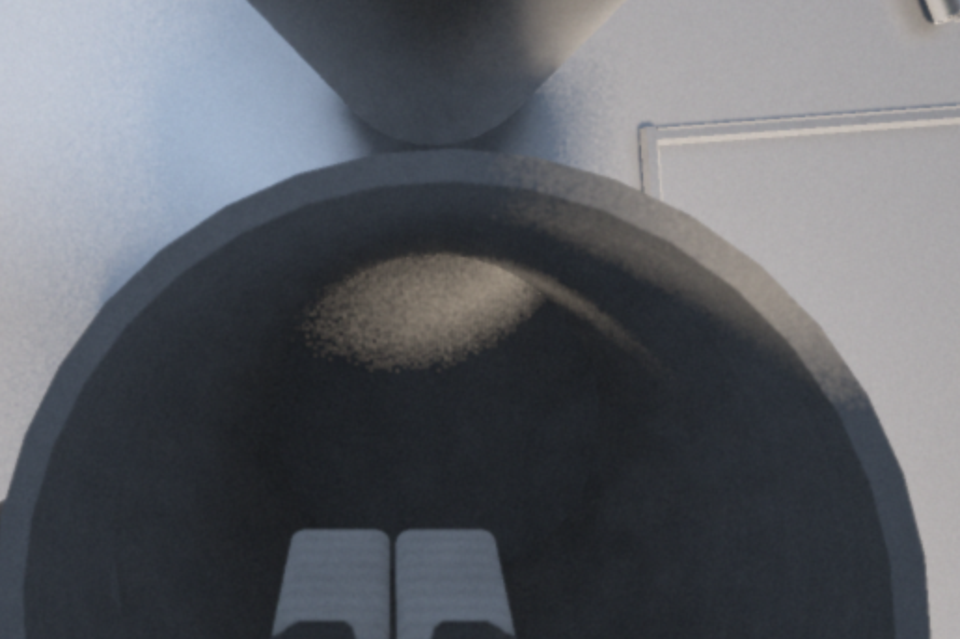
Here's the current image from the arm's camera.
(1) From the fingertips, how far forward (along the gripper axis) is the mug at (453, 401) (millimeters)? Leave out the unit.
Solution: 91
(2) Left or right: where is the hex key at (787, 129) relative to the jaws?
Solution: right
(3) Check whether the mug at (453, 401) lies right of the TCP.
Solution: Yes
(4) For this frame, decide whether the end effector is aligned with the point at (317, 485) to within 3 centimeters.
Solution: No
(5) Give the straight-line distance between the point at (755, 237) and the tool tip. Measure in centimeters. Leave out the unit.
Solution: 13.8
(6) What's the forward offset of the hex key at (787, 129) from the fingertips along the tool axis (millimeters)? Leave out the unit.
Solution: 110
